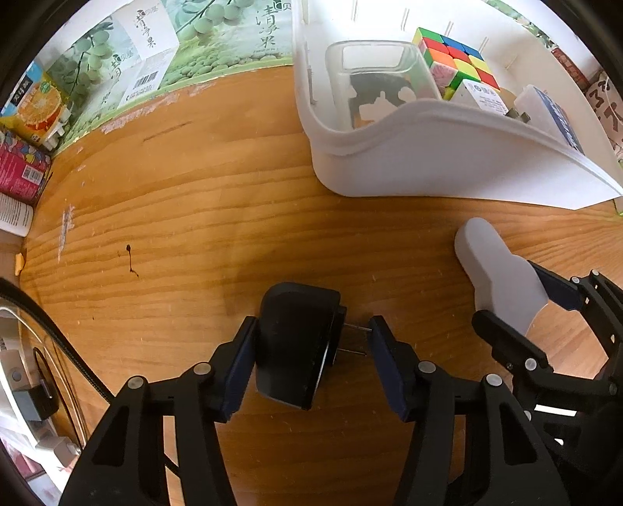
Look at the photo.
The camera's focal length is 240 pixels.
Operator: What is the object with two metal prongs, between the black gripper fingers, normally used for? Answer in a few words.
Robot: Plugging into a power outlet
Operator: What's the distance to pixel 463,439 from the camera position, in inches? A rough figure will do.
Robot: 4in
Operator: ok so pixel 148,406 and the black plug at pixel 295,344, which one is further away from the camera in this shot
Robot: the black plug at pixel 295,344
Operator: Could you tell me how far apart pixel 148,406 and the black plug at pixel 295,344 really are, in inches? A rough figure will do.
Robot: 3in
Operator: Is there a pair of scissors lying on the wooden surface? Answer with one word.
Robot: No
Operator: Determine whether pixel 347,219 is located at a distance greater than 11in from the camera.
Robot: no
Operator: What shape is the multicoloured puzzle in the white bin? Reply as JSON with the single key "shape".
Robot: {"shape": "cube"}
